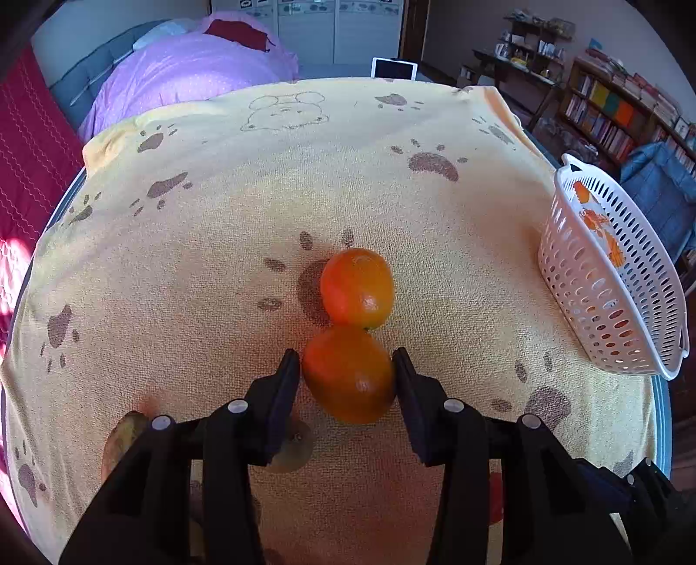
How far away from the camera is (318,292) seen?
15.1 cm

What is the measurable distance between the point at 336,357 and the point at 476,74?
3449mm

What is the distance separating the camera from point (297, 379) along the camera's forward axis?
0.10 metres

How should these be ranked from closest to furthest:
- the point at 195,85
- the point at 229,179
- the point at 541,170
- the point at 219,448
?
the point at 219,448 < the point at 229,179 < the point at 541,170 < the point at 195,85

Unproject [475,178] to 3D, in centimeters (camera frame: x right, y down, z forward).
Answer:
(11.6, -9.8, 20.6)

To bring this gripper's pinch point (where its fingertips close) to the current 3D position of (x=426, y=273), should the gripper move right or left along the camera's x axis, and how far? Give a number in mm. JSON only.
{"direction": "right", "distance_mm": 50}

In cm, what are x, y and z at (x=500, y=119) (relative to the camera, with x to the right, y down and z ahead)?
(23.4, -25.3, 29.5)

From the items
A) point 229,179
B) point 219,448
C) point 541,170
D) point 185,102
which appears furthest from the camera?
point 185,102

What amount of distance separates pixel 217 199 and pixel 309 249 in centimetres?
8.4

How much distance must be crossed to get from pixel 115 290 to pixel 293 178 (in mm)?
161

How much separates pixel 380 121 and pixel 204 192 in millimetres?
198

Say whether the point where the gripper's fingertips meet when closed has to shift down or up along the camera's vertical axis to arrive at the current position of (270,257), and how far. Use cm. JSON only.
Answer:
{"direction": "up", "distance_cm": 5.3}

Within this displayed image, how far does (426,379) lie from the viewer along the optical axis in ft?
0.30

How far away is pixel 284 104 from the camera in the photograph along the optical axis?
273 millimetres

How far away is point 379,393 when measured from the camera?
0.10 meters

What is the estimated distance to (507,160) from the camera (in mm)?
234

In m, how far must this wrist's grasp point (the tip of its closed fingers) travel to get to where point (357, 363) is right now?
0.03

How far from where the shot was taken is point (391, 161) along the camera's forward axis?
20.8cm

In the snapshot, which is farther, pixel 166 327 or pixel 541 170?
pixel 541 170

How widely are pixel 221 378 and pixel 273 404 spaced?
0.06 meters

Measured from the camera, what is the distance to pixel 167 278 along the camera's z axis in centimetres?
14.6

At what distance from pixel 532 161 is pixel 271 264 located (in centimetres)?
32.9

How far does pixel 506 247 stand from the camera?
6.85 inches

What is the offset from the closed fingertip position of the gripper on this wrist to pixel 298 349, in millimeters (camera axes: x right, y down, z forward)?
(-24, -3, 4)

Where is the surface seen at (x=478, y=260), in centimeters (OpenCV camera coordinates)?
(9.0, -1.8, 16.6)

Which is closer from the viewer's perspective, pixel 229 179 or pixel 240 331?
pixel 240 331
